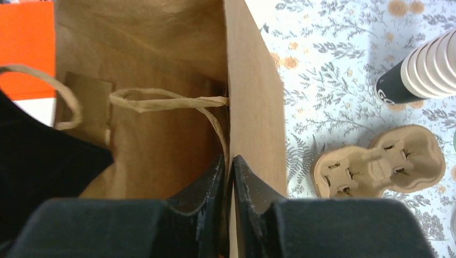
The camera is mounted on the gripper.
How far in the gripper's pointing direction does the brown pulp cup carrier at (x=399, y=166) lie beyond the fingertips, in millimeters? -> 139
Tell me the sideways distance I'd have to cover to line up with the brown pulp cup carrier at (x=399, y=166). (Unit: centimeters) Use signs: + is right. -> 31.0
